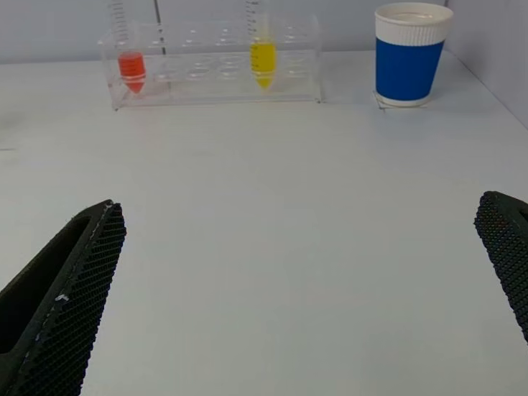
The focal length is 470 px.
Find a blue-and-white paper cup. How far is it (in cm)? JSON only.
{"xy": [412, 24], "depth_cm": 44.4}
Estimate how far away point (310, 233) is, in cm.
34.5
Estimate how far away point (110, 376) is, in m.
0.253
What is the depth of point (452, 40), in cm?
63.7
